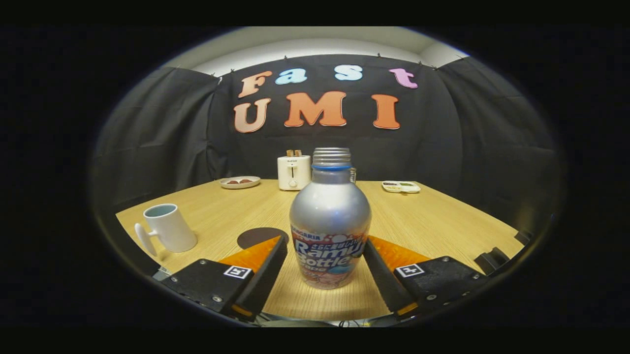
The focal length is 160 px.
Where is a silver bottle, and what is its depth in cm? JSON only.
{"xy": [330, 221], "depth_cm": 10.2}
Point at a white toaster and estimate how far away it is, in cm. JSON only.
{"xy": [294, 172], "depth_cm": 66.8}
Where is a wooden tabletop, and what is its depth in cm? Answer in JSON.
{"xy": [433, 216], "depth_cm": 33.8}
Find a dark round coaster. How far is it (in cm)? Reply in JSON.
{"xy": [258, 236], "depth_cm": 27.3}
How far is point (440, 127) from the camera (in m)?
0.713
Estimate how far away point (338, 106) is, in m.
0.807
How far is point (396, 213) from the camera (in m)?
0.392
